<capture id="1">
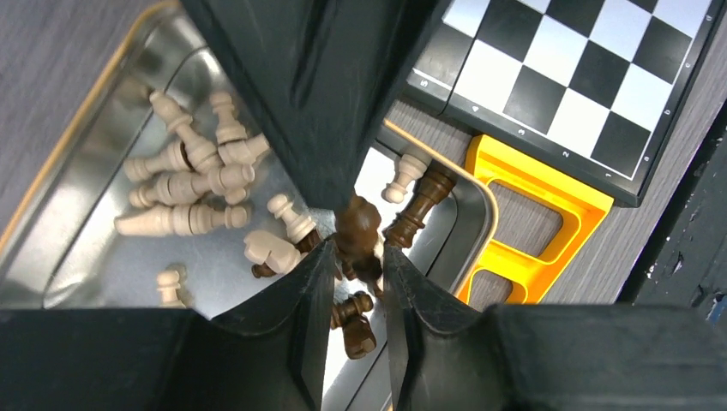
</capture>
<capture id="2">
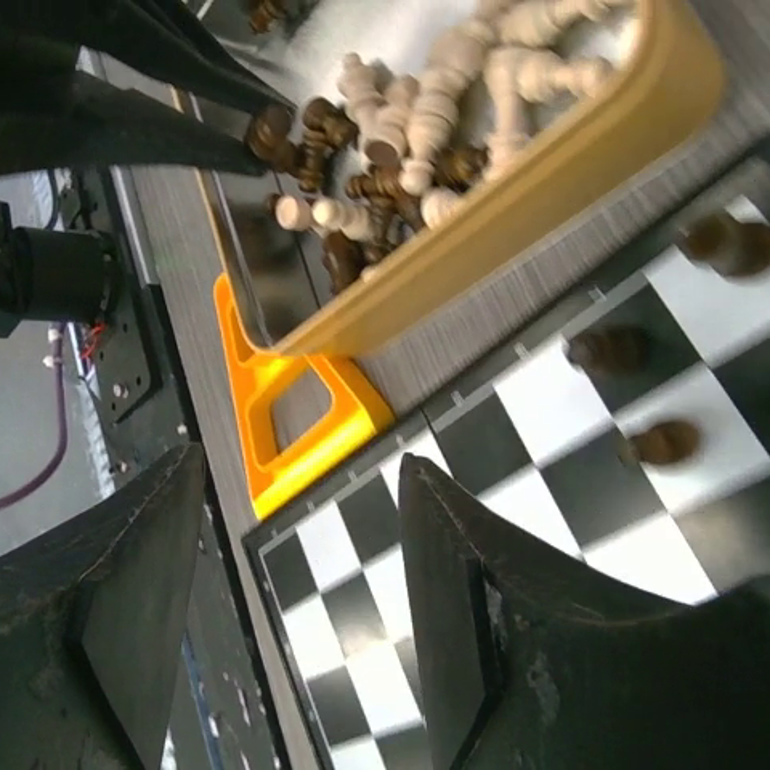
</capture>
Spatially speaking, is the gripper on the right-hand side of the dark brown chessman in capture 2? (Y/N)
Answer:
N
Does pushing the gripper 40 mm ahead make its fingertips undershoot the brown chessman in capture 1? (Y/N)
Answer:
Y
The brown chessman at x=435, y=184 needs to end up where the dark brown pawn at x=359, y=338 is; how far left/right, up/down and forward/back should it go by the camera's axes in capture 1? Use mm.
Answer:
42 mm to the left, 80 mm down and 19 mm back
